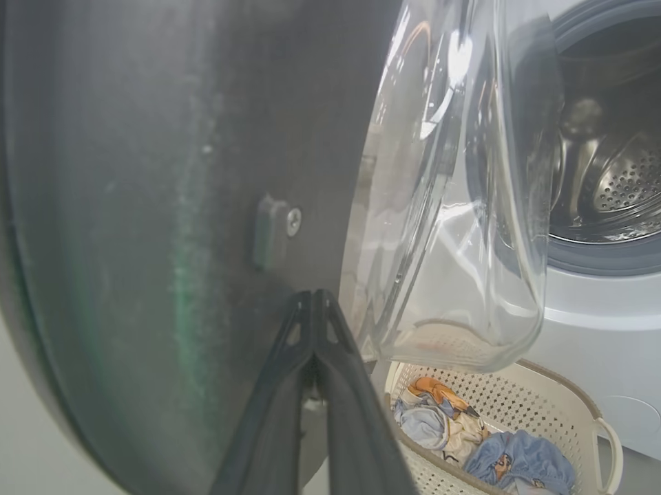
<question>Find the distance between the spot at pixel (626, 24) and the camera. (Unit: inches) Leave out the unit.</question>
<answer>12.9</answer>
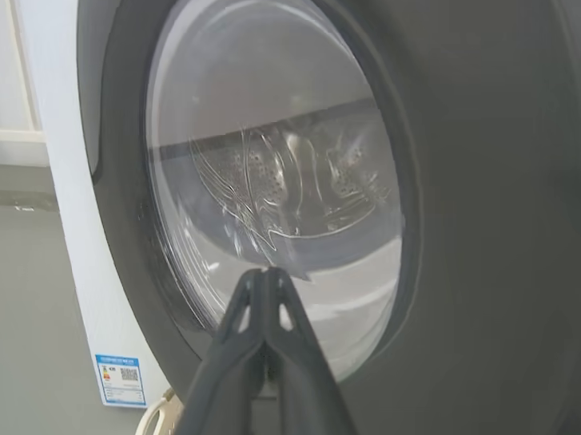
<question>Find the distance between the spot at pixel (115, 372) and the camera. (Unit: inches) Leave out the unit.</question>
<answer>23.1</answer>
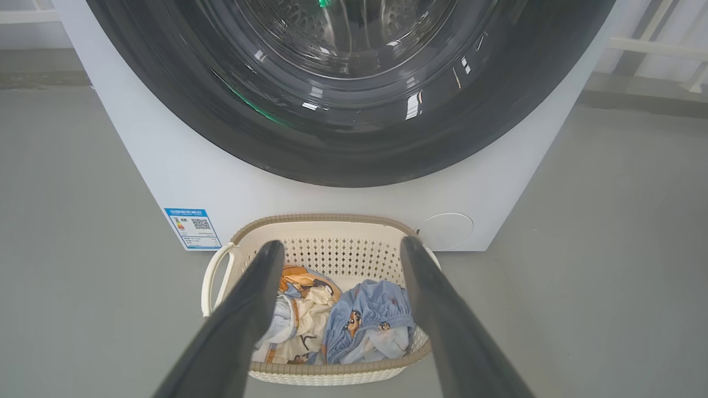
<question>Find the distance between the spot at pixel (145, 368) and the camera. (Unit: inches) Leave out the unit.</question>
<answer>16.4</answer>
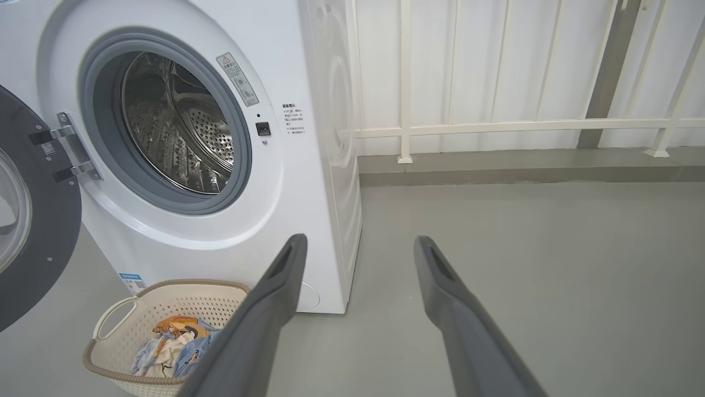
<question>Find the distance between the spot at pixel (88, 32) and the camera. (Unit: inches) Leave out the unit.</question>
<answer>16.0</answer>
